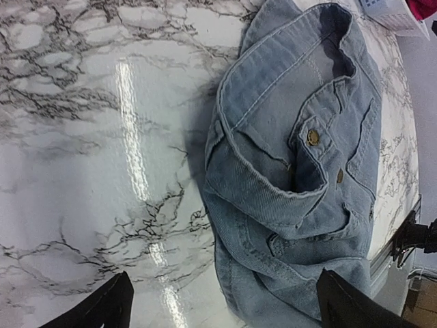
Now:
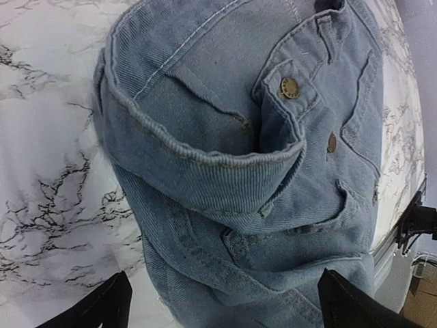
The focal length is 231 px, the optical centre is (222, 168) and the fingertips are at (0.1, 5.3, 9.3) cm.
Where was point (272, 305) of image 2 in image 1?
[299, 291]
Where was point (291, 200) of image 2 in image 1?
[313, 217]
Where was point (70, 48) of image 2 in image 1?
[168, 104]
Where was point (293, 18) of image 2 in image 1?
[317, 82]
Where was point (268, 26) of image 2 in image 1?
[300, 90]
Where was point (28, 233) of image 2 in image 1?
[131, 241]
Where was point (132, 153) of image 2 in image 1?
[234, 186]
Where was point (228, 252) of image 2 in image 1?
[271, 253]
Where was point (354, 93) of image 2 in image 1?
[358, 134]
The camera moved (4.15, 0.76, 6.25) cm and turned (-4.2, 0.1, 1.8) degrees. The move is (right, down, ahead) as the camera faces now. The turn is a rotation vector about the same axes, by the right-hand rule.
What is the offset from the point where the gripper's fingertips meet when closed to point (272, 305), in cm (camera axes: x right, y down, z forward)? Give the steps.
Same point in image 1: (299, 291)
Lens distortion: too large to triangulate
Depth by eye: about 13.0 cm
Right of the camera: about 3.3 cm
Down from the camera: about 8.9 cm
From the fingertips = (right, down, depth) - fingertips = (3.3, 8.9, 13.0) - (0.1, 5.3, 9.3) = (3.2, 3.6, 3.7) cm
Between the fingers? no
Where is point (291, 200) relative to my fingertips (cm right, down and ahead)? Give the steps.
Same point in image 1: (313, 217)
Lens distortion: too large to triangulate
Depth by eye: about 13.4 cm
Right of the camera = (x - centre x) * depth / focal length = (291 - 222) * 13.4 / 231 = 4.0 cm
Down from the camera = (y - centre y) * depth / focal length = (200 - 168) * 13.4 / 231 = 1.9 cm
From the fingertips = (right, down, depth) - fingertips = (4.0, 1.9, 13.4) - (0.1, 5.3, 9.3) = (3.9, -3.4, 4.1) cm
Between the fingers? no
